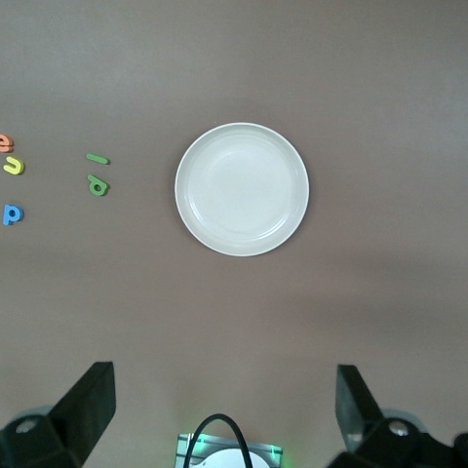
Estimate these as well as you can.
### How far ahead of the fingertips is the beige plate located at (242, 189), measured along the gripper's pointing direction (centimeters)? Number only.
42.7

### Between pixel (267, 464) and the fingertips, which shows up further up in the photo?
the fingertips

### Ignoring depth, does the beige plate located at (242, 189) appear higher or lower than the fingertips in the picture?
higher

